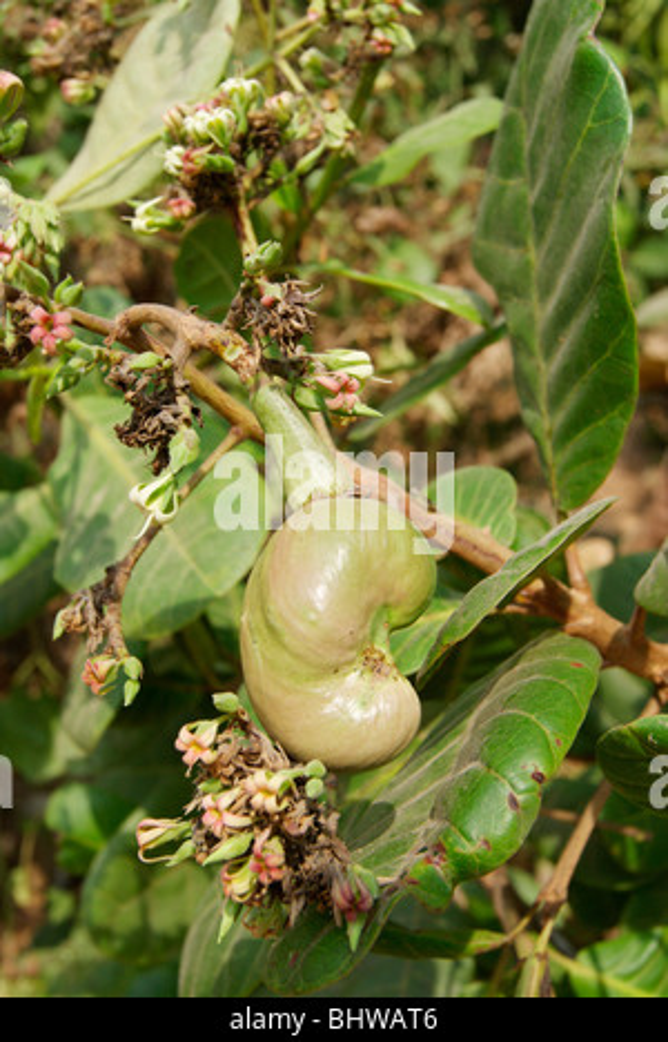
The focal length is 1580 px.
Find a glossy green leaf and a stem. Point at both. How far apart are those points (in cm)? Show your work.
Glossy green leaf: pixel (453, 800), depth ≈ 22.4 cm
Stem: pixel (145, 544), depth ≈ 23.3 cm
Offset across the image ≈ 5.8 cm
Depth offset = 23.3 - 22.4 = 0.9 cm
Distance = √(offset across the image² + depth offset²) = √(5.8² + 0.9²) = 5.9 cm
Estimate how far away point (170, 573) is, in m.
0.288
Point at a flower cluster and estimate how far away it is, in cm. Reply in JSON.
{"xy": [259, 829], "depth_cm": 21.3}
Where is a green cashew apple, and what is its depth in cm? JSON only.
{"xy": [335, 631], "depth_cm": 21.2}
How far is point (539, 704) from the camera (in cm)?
23.1
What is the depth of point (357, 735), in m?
0.212
